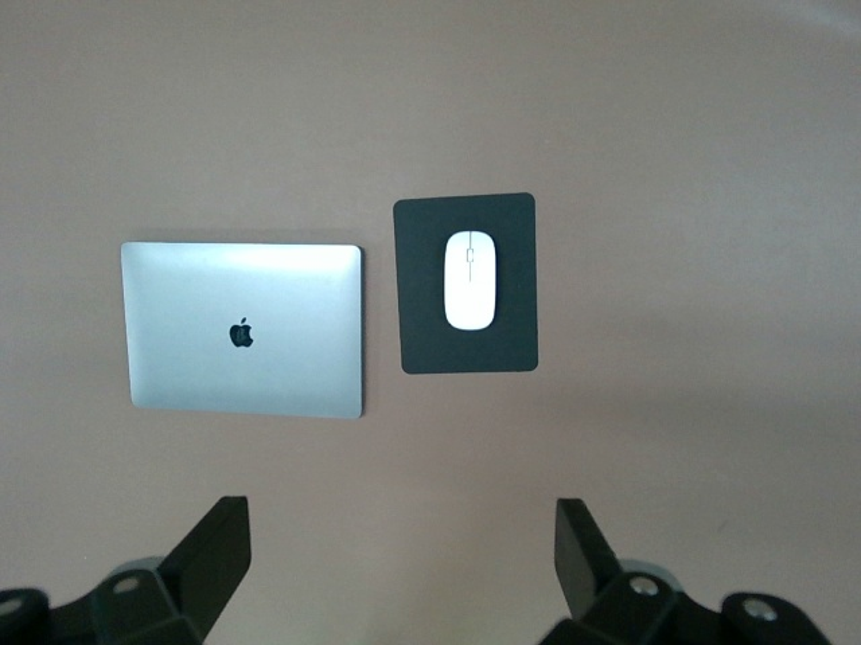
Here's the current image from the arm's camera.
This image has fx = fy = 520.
Write the position of the white mouse relative to the camera as x, y, z, in centimetres, using the axes x right, y down, z forward.
=> [4.3, -8.8, 60.4]
Tell me the x, y and z of the laptop as seen from the camera, in centimetres, with x right, y down, z forward.
=> [-24.1, 0.0, 64.6]
